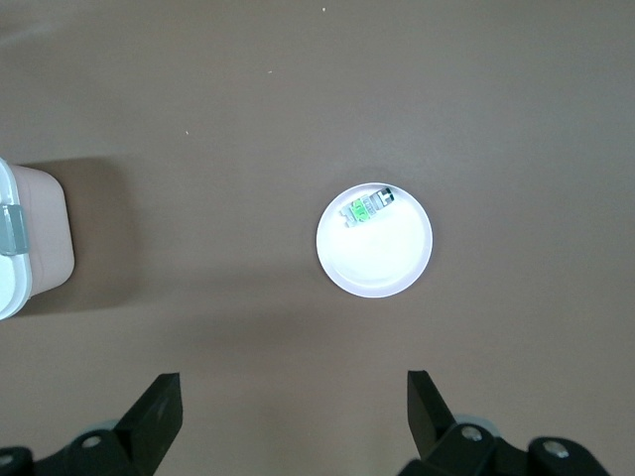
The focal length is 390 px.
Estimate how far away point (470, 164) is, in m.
0.614
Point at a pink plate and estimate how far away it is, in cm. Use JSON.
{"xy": [378, 273], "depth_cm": 63.6}
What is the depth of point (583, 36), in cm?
58.9
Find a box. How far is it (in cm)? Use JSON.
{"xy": [26, 238], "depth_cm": 50.9}
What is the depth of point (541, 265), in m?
0.625
